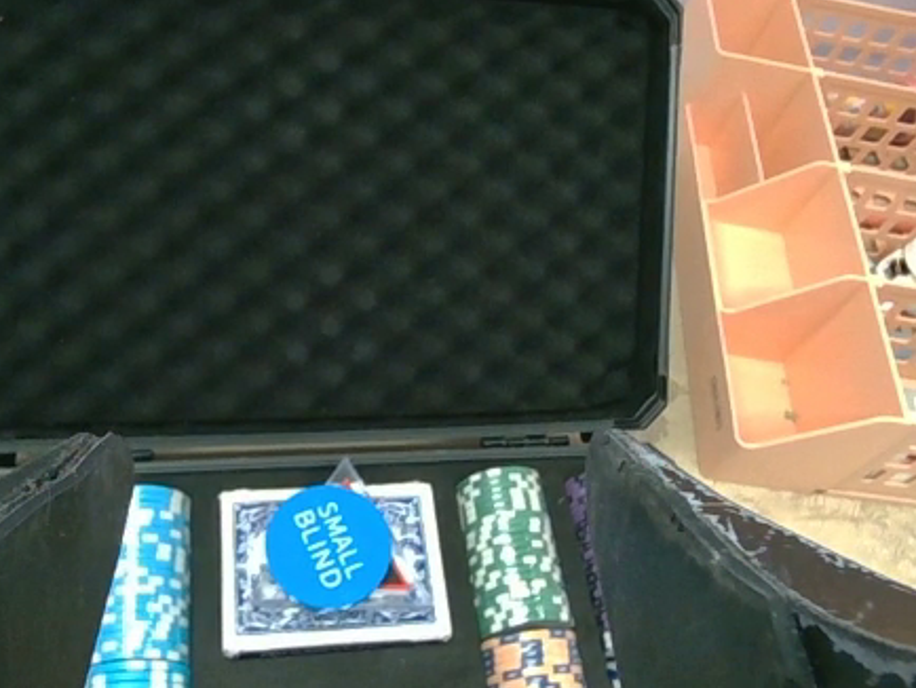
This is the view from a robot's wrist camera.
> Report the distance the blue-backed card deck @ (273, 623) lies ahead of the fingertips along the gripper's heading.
Approx. 6.2 centimetres.
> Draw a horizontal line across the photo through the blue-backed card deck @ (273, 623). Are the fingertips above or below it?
The fingertips appear above the blue-backed card deck @ (273, 623) in the photo.
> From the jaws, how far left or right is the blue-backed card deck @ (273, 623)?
I'd say 4.2 centimetres to the left.
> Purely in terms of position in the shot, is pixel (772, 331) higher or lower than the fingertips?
In the shot, pixel (772, 331) appears higher than the fingertips.
